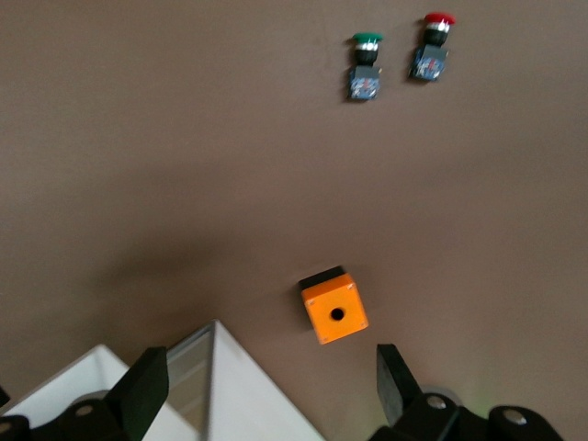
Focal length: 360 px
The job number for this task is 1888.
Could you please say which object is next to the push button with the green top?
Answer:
A similar push button with a red top is next to it.
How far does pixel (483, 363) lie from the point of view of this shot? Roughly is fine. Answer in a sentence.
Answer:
The distance between the camera and pixel (483, 363) comes out to 650 millimeters.
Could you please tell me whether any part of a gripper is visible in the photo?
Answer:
Yes, black gripper parts are visible along the bottom edge.
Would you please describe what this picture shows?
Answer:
A brown surface holds two push buttons, one green and one red, an orange block with a dark hole and a black end, and a white open container partly in view, with black gripper parts at the bottom edge.
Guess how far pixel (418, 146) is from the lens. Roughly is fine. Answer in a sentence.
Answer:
The camera depth at pixel (418, 146) is 514 millimeters.
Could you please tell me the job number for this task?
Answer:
The job number for this task is 1888.
